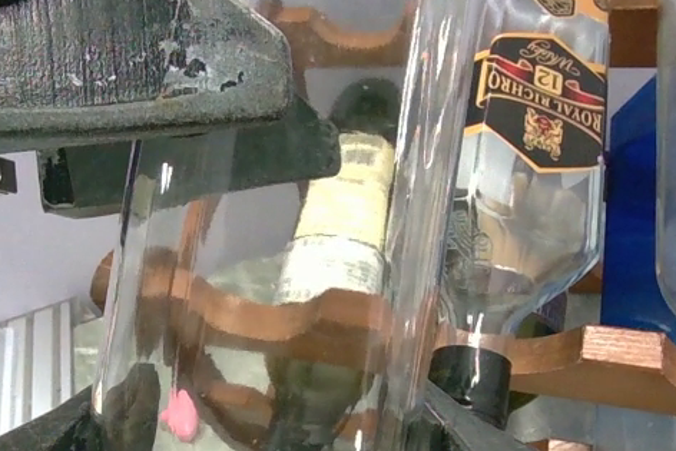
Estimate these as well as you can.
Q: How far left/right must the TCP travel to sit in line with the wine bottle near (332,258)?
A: 1.2 cm to the right.
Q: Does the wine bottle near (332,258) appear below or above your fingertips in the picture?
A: Above.
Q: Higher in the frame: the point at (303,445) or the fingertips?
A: The fingertips.
